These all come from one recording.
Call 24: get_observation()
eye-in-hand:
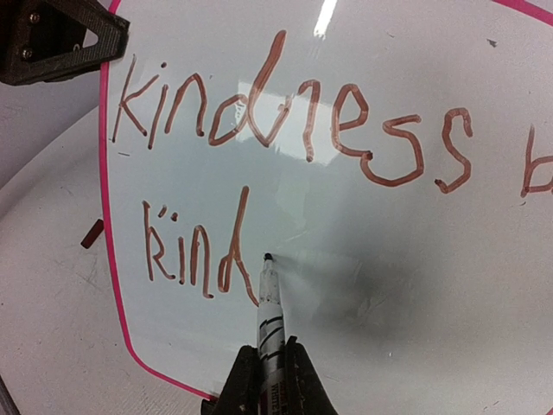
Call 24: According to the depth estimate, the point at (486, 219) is four inches from the camera.
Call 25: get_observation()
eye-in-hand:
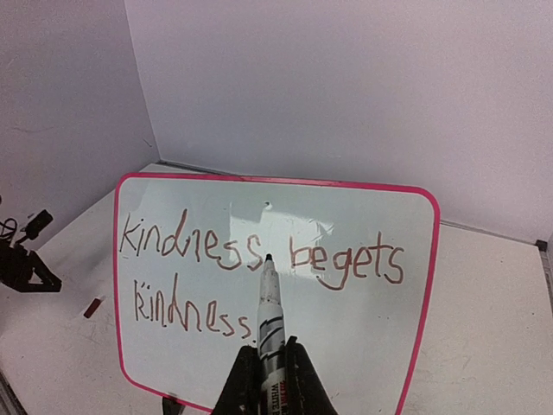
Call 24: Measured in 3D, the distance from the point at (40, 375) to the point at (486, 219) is sixteen inches.
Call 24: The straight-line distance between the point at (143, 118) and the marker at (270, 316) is four inches.
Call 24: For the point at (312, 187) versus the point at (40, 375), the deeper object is the point at (40, 375).
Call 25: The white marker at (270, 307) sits four inches from the camera.
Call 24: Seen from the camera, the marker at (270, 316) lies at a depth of four inches.
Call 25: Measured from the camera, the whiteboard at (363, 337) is ten inches away.
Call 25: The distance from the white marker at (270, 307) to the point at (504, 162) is twenty-three inches.
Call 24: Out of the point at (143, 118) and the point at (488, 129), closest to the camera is the point at (488, 129).
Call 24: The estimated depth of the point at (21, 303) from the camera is eleven inches.
